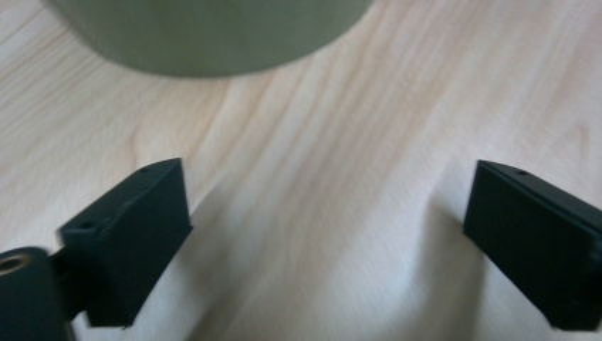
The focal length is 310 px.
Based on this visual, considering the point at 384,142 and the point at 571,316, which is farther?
the point at 384,142

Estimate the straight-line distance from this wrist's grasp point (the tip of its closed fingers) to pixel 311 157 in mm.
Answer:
14

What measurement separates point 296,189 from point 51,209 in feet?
0.265

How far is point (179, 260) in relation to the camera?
0.307 ft

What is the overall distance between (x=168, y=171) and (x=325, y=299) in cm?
5.6

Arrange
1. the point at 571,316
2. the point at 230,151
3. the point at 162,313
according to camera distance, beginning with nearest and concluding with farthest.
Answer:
the point at 571,316
the point at 162,313
the point at 230,151

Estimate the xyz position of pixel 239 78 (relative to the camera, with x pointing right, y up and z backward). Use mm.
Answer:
(-25, 37, -124)

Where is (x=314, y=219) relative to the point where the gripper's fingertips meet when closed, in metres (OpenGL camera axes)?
(-0.005, -0.008, 0.015)

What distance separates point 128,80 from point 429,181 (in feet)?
0.399

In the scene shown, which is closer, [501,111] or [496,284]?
[496,284]

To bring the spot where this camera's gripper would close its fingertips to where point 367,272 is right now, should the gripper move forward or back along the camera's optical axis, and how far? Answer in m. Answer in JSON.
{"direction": "back", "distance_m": 0.021}

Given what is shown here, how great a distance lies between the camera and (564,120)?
0.115m

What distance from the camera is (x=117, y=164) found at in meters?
0.108

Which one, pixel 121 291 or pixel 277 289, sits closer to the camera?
pixel 121 291

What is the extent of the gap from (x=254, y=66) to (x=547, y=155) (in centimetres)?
11.3

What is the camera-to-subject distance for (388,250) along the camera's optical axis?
0.311 feet

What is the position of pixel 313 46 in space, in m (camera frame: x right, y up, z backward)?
(0.005, 0.051, -0.126)

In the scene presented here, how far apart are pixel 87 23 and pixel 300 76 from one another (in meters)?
0.080

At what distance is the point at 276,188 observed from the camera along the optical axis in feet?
0.340

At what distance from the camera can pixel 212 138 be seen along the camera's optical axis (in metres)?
0.112

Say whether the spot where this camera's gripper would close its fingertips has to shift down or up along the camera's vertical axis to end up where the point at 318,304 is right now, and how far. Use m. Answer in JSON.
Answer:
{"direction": "down", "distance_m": 0.031}

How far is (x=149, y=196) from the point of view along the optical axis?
72mm

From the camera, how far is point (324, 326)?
0.086 meters

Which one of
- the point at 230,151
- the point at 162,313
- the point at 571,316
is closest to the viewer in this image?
the point at 571,316

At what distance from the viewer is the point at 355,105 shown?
0.118 meters

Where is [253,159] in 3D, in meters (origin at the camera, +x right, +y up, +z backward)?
(-0.017, 0.004, -0.108)

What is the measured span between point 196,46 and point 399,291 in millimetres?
105
